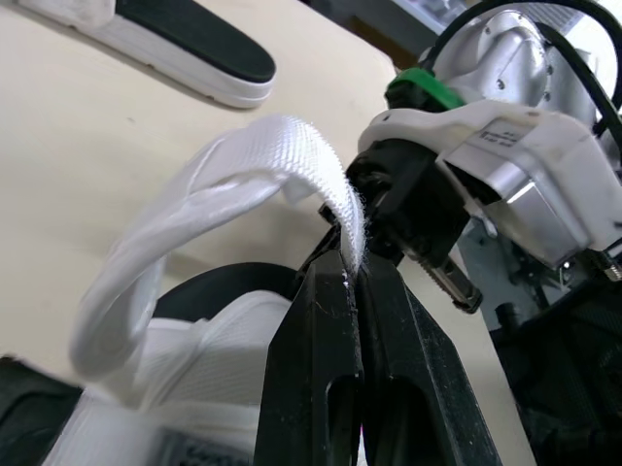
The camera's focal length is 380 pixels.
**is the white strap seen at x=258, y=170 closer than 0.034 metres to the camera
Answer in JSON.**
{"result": false}

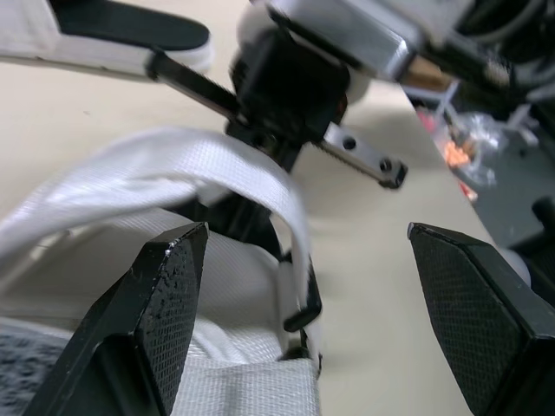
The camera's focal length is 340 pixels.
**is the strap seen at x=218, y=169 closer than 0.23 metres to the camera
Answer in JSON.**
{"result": true}

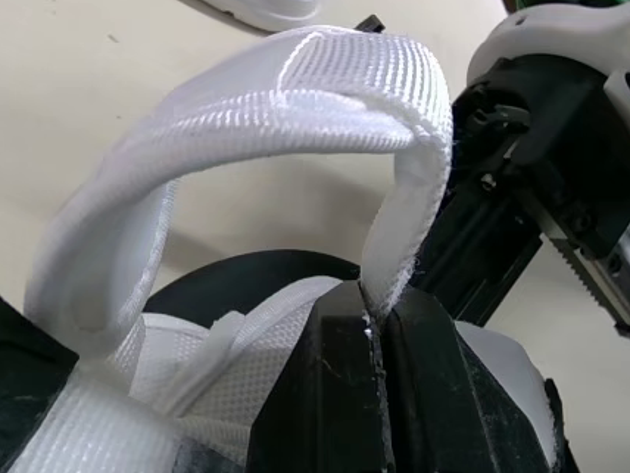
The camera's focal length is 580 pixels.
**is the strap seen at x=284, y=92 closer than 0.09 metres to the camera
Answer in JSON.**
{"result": true}

